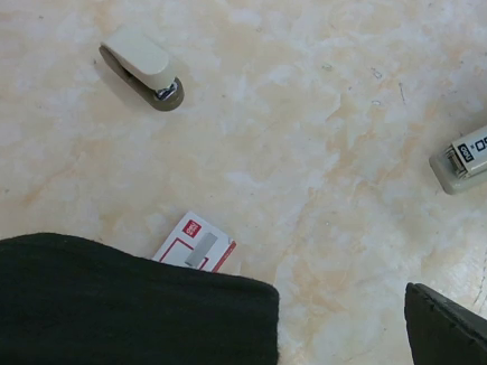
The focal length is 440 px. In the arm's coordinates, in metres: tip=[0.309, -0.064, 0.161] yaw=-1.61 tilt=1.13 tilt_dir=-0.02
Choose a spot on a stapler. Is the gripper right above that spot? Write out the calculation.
Stapler: at (130, 54)
Where the gripper would land: (288, 326)
Gap right in the picture ≈ -0.104 m
Gap up in the picture ≈ 0.176 m
Picture right, in the arm's axes = (cos(yaw), sin(yaw)) = (cos(-1.61), sin(-1.61)) = (-0.039, -0.999)
Picture up, in the arm's axes = (-sin(yaw), cos(yaw)) = (0.999, -0.039)
Move = gap right × picture right + gap up × picture up = -0.104 × (-0.039, -0.999) + 0.176 × (0.999, -0.039) = (0.180, 0.097) m
New position = tip + move = (0.309, -0.064) + (0.180, 0.097) = (0.489, 0.033) m
Length of the move = √(0.180² + 0.097²) = 0.204 m
Lined up (within 0.02 m)? 0.204 ≥ 0.02, so no
